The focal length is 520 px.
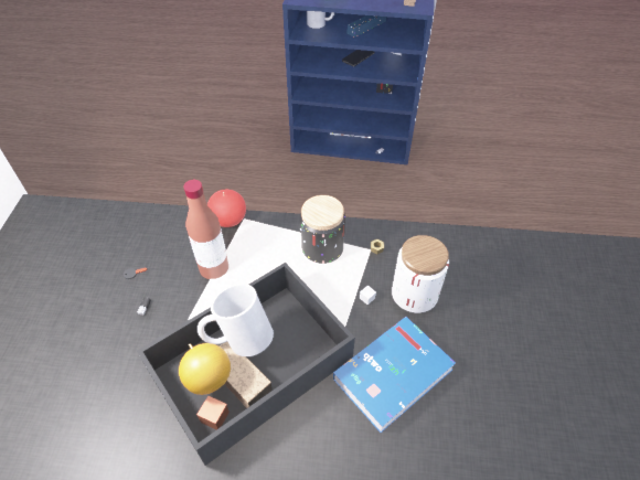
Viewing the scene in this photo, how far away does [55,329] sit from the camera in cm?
96.5

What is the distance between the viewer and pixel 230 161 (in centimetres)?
247.0

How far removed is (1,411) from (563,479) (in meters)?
0.909

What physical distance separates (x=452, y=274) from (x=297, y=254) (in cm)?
31.6

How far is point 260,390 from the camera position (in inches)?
33.21

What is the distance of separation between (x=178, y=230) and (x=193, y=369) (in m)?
0.411

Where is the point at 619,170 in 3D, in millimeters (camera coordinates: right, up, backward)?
(1383, 321, -2426)

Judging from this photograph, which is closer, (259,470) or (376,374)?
(259,470)

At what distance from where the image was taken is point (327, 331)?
0.947m

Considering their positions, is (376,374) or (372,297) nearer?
(376,374)

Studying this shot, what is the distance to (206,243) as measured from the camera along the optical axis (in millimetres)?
949

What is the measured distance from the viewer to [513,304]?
39.41 inches

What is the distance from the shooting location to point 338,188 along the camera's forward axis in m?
2.356

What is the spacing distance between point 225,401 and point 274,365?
10.1 cm

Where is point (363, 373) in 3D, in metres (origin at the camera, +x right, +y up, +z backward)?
(0.073, -0.225, -0.881)

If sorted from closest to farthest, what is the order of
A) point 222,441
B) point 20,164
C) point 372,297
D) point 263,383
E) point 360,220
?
1. point 222,441
2. point 263,383
3. point 372,297
4. point 360,220
5. point 20,164

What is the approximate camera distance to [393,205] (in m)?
2.286

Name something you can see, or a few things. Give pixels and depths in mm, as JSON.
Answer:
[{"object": "jar", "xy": [322, 228], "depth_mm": 975}, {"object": "cube", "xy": [213, 413], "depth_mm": 825}, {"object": "book", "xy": [393, 373], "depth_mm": 881}, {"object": "bottle", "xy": [204, 233], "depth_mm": 928}]
